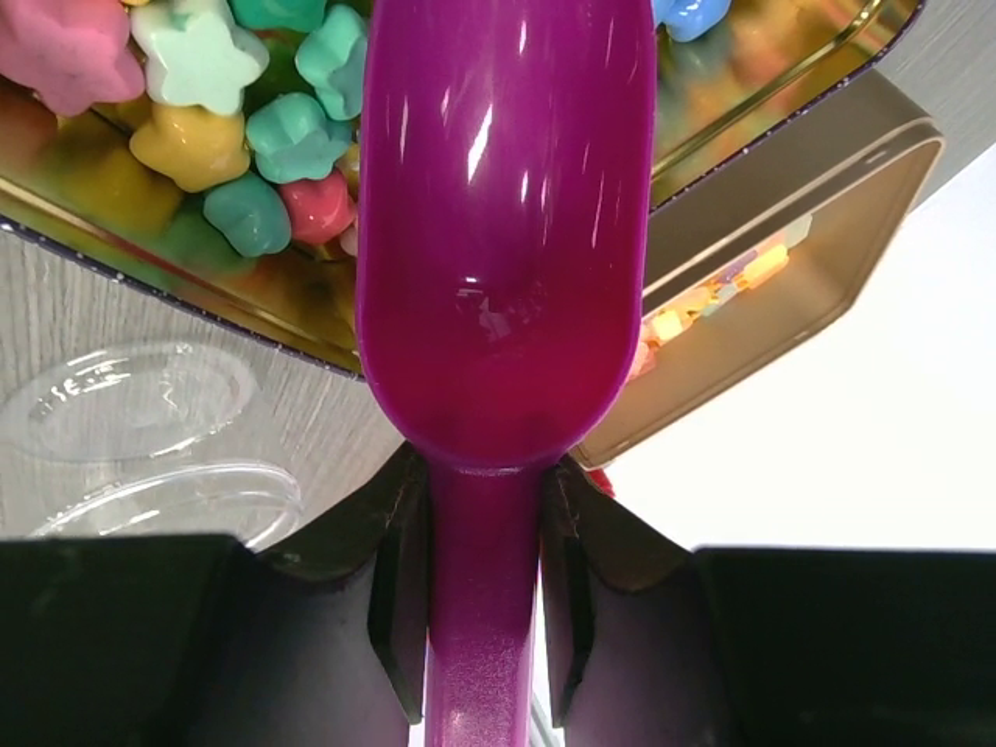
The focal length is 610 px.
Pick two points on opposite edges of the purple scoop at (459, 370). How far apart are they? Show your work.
Actual size ~ 4.9 cm
Opposite edges: (363, 367), (624, 376)
Size in the image = sqrt((624 - 363)**2 + (376 - 367)**2) = 261 px
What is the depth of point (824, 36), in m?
0.169
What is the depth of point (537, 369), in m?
0.112
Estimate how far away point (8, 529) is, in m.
0.241
